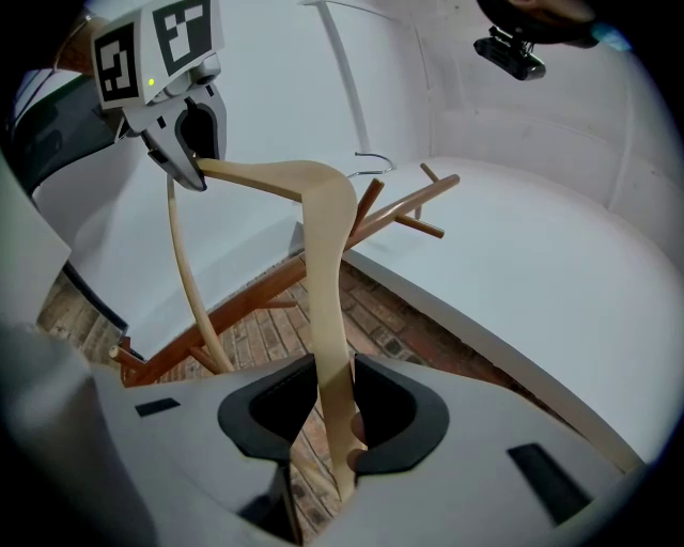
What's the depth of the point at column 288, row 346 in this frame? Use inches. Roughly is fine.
About 18in
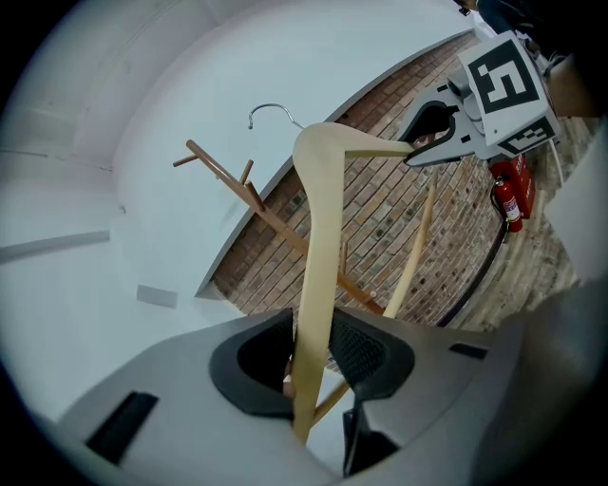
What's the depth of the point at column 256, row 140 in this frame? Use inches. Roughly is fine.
About 20in
